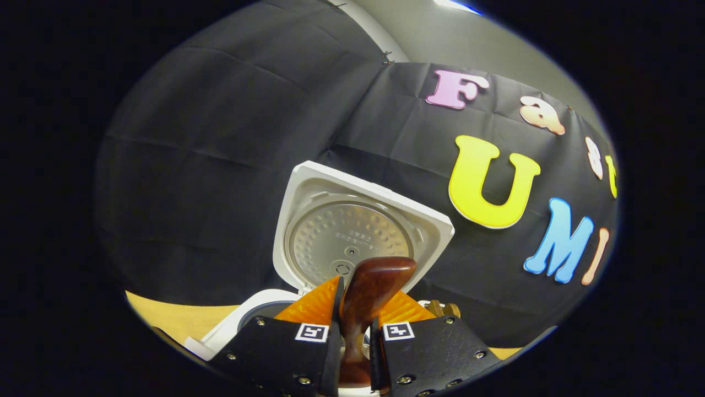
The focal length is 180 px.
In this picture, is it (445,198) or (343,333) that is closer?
(343,333)

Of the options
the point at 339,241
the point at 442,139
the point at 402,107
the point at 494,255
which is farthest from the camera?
the point at 402,107

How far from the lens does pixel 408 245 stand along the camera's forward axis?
22.6 cm

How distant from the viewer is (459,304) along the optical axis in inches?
16.60

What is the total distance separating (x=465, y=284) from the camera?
17.07 inches

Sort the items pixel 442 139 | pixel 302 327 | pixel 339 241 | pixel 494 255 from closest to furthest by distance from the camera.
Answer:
pixel 302 327, pixel 339 241, pixel 494 255, pixel 442 139

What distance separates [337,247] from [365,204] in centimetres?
8.0

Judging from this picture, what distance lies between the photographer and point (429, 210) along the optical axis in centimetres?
22.2

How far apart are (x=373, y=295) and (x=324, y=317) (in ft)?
0.122

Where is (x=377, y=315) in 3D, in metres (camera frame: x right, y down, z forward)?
(0.012, 0.069, 0.077)

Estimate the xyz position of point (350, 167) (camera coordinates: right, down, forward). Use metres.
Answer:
(-0.015, -0.166, 0.719)

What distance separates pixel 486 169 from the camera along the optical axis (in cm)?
46.5

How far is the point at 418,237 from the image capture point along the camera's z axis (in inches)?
8.84

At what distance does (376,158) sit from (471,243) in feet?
1.634

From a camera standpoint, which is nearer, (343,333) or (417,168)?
(343,333)

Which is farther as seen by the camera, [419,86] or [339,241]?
[419,86]

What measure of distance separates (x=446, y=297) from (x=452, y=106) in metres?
0.833

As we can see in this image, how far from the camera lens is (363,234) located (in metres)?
0.229

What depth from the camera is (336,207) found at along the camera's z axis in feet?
0.724

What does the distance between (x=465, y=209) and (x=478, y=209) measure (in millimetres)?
49

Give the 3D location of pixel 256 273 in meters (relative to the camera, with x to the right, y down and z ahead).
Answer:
(-0.512, 0.418, 0.757)

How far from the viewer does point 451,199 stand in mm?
508

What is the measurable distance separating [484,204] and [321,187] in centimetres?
51.7
